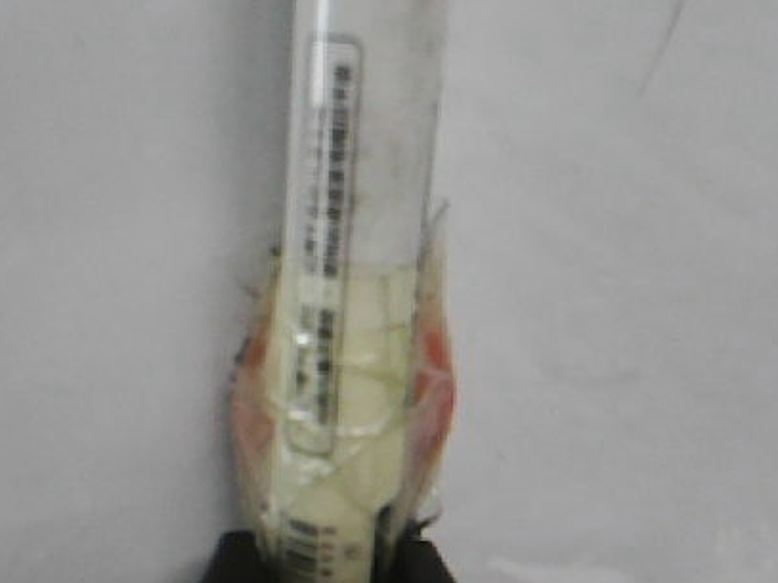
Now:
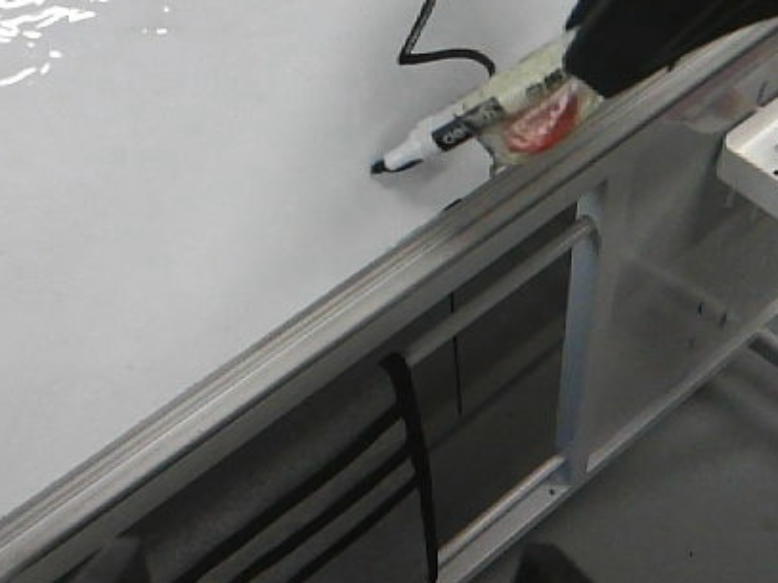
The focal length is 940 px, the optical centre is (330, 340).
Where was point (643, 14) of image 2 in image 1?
moved
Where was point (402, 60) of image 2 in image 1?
out of view
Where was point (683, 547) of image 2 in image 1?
out of view
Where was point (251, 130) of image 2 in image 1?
out of view
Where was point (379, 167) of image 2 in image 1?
out of view
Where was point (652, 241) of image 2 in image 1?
out of view
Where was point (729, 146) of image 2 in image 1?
out of view
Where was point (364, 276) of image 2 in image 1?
out of view
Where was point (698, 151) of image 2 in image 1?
out of view
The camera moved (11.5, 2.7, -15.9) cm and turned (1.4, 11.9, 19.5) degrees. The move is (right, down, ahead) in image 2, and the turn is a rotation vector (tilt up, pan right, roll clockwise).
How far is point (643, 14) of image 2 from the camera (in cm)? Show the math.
Same point in image 1: it moved, so can't triangulate
Depth ≈ 26.6 cm
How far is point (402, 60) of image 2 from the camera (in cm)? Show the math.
Same point in image 1: out of view, so can't triangulate
Depth ≈ 35.3 cm
